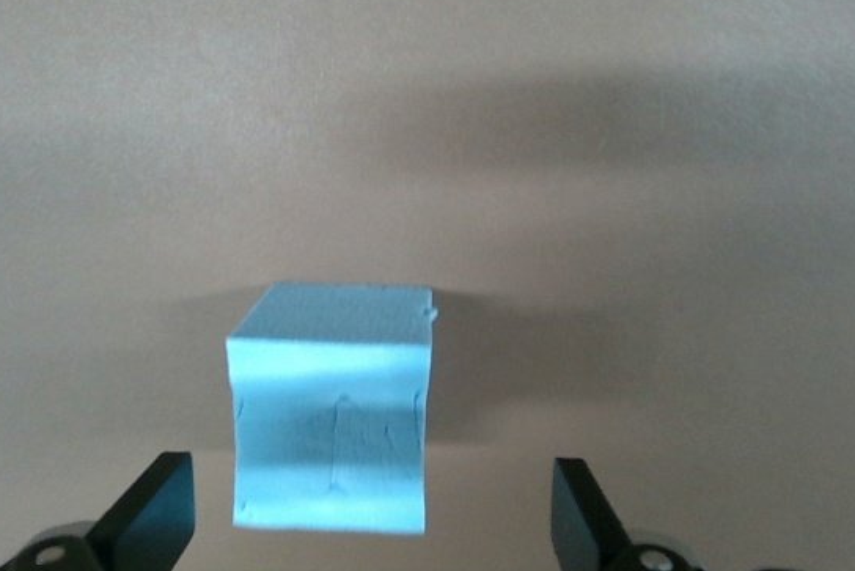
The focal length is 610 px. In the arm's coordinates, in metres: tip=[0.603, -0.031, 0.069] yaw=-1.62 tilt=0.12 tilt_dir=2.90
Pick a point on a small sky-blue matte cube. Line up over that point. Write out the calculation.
Small sky-blue matte cube: pixel (329, 411)
Where the gripper would land: (376, 476)
Gap right in the picture: about -0.012 m
Gap up in the picture: about 0.020 m
Picture right, in the arm's axes = (cos(yaw), sin(yaw)) = (cos(-1.62), sin(-1.62)) = (-0.049, -0.999)
Picture up, in the arm's axes = (-sin(yaw), cos(yaw)) = (0.999, -0.049)
Move = gap right * picture right + gap up * picture up = -0.012 * (-0.049, -0.999) + 0.020 * (0.999, -0.049) = (0.021, 0.011) m
Target = tip + move = (0.603, -0.031) + (0.021, 0.011) = (0.624, -0.020) m
Length of the move = sqrt(0.021^2 + 0.011^2) = 0.024 m
Lined up before the move (within 0.02 m)? 0.024 >= 0.02, so no
